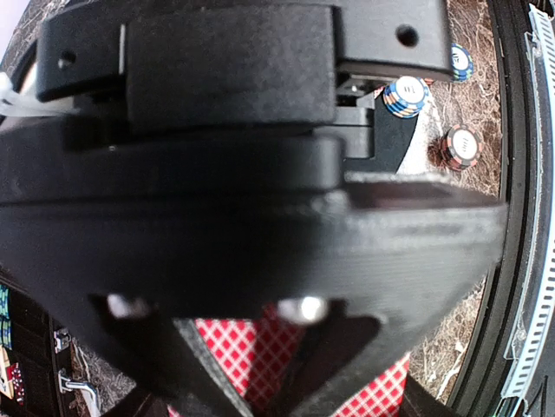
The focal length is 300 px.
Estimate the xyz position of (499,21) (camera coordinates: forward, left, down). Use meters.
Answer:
(0.245, -0.291, -0.239)

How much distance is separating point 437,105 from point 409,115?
40 millimetres

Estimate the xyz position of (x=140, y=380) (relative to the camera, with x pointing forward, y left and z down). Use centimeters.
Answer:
(4.5, 2.4, 3.1)

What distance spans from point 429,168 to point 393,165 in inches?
1.52

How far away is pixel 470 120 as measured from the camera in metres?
0.25

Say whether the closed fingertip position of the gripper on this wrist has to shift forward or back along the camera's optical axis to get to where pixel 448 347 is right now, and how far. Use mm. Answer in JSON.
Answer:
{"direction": "forward", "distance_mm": 148}

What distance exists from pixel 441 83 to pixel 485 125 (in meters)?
0.06

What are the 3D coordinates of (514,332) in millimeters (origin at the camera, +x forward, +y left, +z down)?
(231, -270, 135)

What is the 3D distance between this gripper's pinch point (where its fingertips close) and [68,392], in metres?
0.34

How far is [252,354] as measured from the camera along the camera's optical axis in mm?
62

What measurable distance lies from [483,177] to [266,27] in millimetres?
304

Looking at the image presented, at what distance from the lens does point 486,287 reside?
0.787 feet

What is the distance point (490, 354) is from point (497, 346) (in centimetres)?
1.2

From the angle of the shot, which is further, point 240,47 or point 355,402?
point 355,402

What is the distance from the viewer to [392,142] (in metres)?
0.25

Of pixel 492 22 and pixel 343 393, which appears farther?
pixel 492 22

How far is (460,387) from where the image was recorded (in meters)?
0.24

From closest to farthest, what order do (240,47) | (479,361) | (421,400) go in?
(240,47), (421,400), (479,361)

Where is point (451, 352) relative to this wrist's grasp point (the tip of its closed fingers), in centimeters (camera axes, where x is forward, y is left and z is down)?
(14.8, -18.2, 9.1)

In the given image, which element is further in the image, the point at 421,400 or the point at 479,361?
the point at 479,361

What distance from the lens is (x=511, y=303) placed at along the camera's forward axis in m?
0.23

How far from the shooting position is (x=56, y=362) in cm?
24.0

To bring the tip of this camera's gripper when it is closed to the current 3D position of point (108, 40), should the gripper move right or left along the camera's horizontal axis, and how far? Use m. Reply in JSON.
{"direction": "left", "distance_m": 0.023}

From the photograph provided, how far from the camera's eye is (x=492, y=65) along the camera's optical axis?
24.5cm

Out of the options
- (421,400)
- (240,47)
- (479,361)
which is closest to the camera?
(240,47)

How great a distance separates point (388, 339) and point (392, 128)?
25.2 centimetres

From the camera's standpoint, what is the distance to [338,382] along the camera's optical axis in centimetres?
4.3
